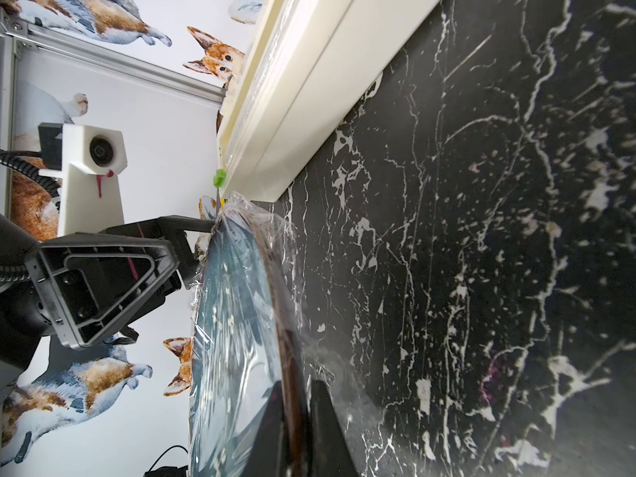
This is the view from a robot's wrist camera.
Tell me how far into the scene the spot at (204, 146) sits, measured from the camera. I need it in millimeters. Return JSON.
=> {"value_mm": 703}
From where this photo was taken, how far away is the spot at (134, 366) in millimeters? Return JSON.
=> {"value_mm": 646}
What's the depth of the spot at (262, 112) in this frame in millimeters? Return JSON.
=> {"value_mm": 218}
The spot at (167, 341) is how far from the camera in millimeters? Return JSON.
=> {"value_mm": 680}
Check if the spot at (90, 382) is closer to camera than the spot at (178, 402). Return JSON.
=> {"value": true}
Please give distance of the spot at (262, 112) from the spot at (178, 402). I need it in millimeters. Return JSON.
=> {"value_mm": 780}
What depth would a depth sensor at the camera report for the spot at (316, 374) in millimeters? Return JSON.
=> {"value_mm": 265}
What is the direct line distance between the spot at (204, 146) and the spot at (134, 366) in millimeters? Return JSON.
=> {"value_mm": 558}
